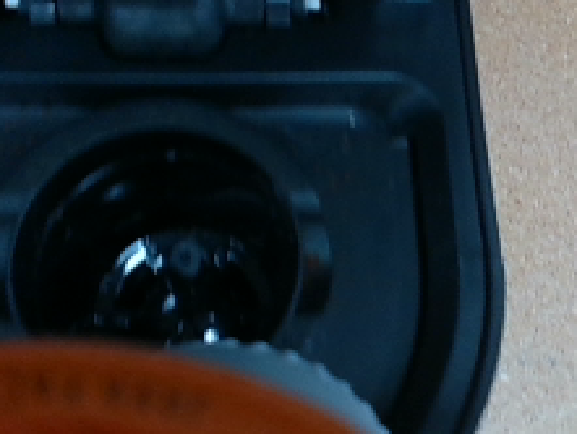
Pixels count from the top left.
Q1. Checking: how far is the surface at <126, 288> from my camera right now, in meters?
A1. 0.176 m.

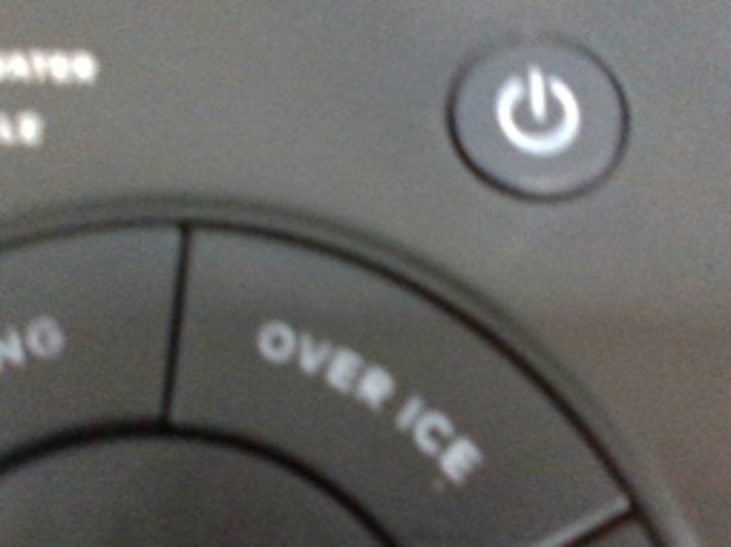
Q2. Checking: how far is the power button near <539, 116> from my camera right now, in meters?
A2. 0.062 m.

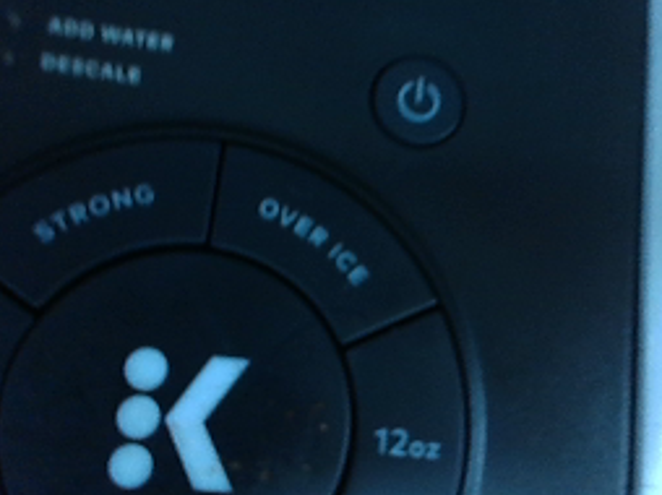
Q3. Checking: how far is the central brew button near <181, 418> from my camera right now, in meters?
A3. 0.092 m.

